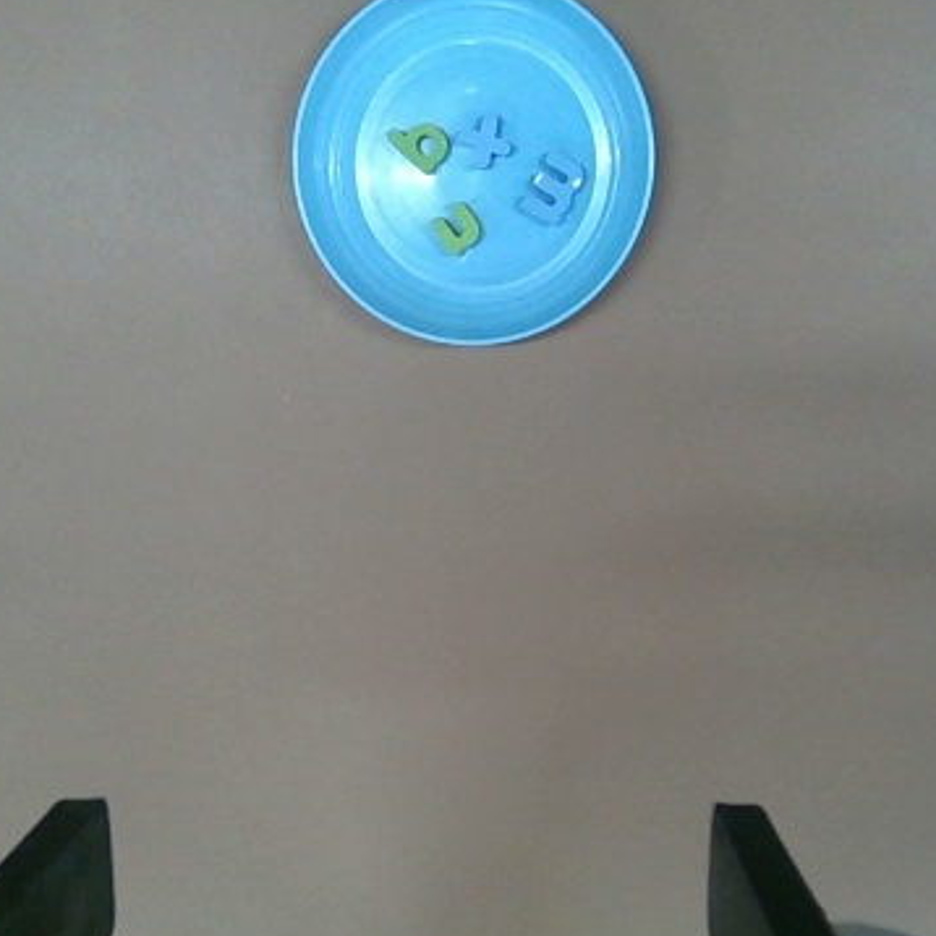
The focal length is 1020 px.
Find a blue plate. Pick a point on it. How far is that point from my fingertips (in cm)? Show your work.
Where the fingertips would meet: pixel (410, 862), depth ≈ 16.4 cm
Blue plate: pixel (474, 152), depth ≈ 57.2 cm
Ahead = object depth − fingertip depth = 57.2 − 16.4 = 40.8 cm
Right of the fingertips ≈ 1.1 cm
Down from the fingertips ≈ -24.6 cm
Straight-line distance = √(ahead² + right² + down²) = √(40.8² + 1.1² + (-24.6)²) = 47.7 cm
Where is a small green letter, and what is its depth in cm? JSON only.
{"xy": [422, 142], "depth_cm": 56.9}
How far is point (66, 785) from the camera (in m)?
0.673
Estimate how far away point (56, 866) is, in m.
0.131
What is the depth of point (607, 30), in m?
0.561
